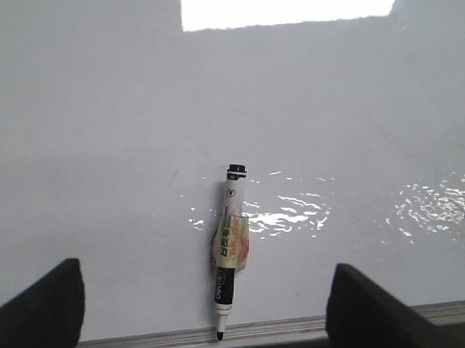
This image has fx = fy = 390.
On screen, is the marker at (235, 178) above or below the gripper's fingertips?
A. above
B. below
A
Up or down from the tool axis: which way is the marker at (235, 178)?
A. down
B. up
A
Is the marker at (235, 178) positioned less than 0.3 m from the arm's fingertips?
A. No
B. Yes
B
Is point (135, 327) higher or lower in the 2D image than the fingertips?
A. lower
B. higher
A
